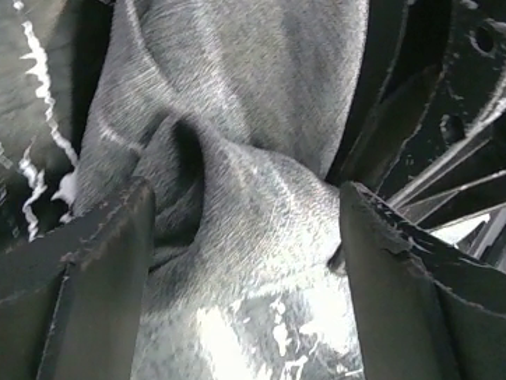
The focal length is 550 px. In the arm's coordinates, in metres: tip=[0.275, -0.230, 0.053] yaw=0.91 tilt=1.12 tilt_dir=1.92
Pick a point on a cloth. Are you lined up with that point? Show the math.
Cloth: at (222, 98)
Going straight down, the gripper lands at: (205, 189)
Error right in the image ≈ 0.026 m
Error up in the image ≈ 0.029 m
Image right, in the arm's axes = (cos(yaw), sin(yaw)) = (cos(0.91), sin(0.91)) = (0.614, 0.790)
Image up, in the arm's axes = (-sin(yaw), cos(yaw)) = (-0.790, 0.614)
Move = error right · image right + error up · image up = 0.026 · (0.614, 0.790) + 0.029 · (-0.790, 0.614) = (-0.007, 0.038) m
New position = tip + move = (0.275, -0.230) + (-0.007, 0.038) = (0.268, -0.192) m
Distance to move = √((-0.007)² + 0.038²) = 0.039 m
Lined up (within 0.02 m)? 0.039 ≥ 0.02, so no
